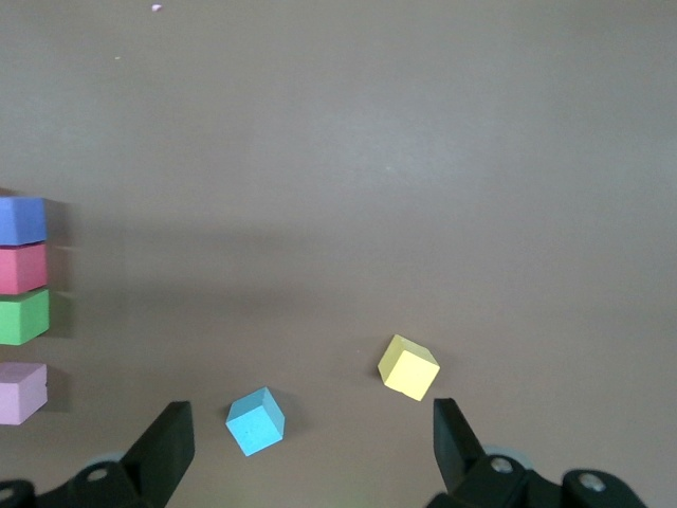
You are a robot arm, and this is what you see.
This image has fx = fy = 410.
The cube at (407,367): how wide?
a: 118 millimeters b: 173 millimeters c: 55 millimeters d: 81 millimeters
d
